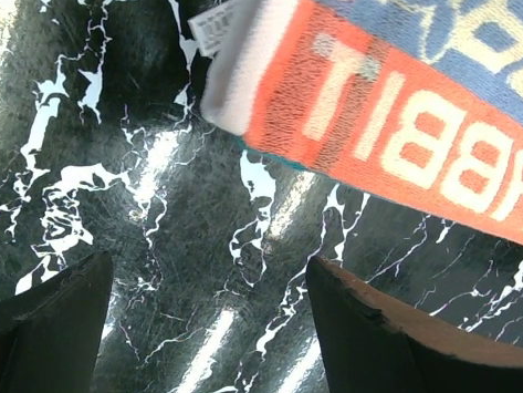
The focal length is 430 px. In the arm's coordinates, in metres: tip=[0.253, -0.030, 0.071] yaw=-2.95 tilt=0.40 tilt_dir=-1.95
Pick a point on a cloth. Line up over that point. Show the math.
Cloth: at (396, 64)
Spot straight below the gripper: (181, 181)
Error right in the image: about 0.088 m
Error up in the image: about 0.054 m
Image right, in the arm's axes = (cos(yaw), sin(yaw)) = (cos(-2.95), sin(-2.95)) = (-0.982, -0.190)
Image up, in the arm's axes = (-sin(yaw), cos(yaw)) = (0.190, -0.982)
Move = error right * image right + error up * image up = 0.088 * (-0.982, -0.190) + 0.054 * (0.190, -0.982) = (-0.076, -0.070) m
New position = tip + move = (0.253, -0.030) + (-0.076, -0.070) = (0.177, -0.100) m
Length of the move = sqrt((-0.076)^2 + (-0.070)^2) = 0.103 m
Already lined up (within 0.02 m)? 0.103 >= 0.02, so no
